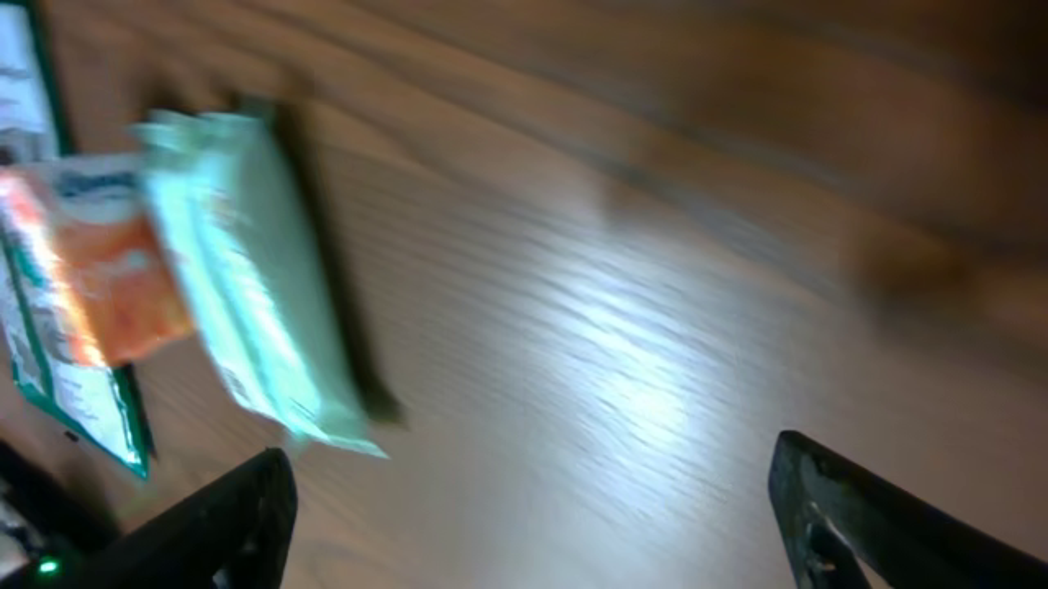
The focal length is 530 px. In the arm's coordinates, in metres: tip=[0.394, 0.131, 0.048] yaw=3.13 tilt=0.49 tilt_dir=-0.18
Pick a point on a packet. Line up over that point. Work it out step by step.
Packet: at (223, 203)
Where the gripper would land: (621, 354)
Error right in the image ~ -0.115 m
Error up in the image ~ 0.036 m
Image right, in the arm's axes = (cos(yaw), sin(yaw)) = (cos(3.13), sin(3.13)) = (-1.000, 0.012)
Image up, in the arm's axes = (-sin(yaw), cos(yaw)) = (-0.012, -1.000)
Move = error right * image right + error up * image up = -0.115 * (-1.000, 0.012) + 0.036 * (-0.012, -1.000) = (0.115, -0.037) m
New position = tip + move = (0.394, 0.131) + (0.115, -0.037) = (0.509, 0.094) m
Length of the move = sqrt(0.115**2 + (-0.037)**2) = 0.121 m
Lined up already (within 0.02 m)? 0.121 >= 0.02, so no
